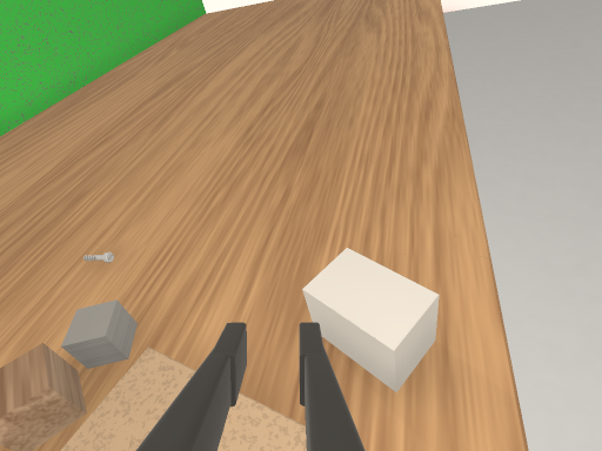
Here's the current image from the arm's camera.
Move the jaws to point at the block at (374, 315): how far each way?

Needs 0.050 meters to the right and 0.005 meters up to point at the block at (374, 315).

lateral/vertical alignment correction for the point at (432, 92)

Approximately 0.188 meters to the right and 0.196 meters up.

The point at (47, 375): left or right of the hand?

For the point at (47, 375), it's left.

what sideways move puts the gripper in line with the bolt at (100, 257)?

Close to 0.170 meters to the left.

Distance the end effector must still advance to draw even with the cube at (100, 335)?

About 0.069 meters along the axis.

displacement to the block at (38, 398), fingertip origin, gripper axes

0.133 meters to the left, 0.047 meters down and 0.036 meters forward in the hand's frame.

